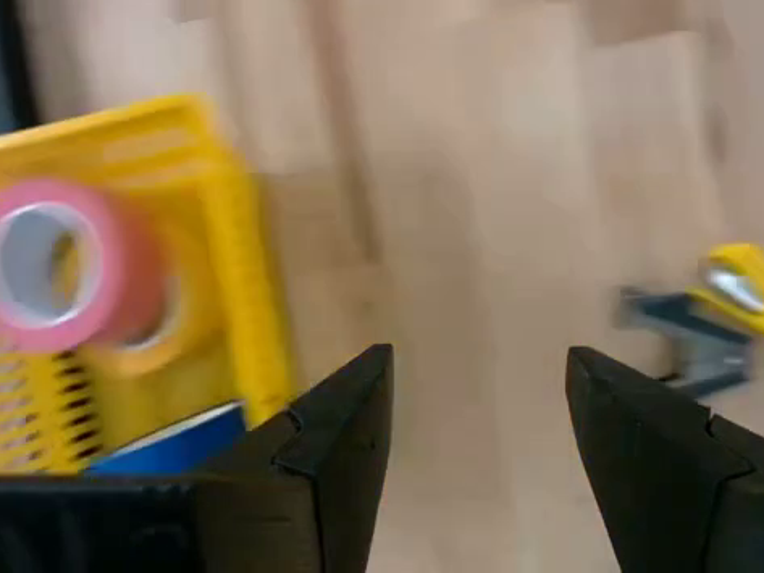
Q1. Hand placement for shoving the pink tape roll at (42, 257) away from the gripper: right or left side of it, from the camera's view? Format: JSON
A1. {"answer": "right"}

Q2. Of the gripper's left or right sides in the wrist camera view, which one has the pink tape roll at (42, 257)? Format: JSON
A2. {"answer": "left"}

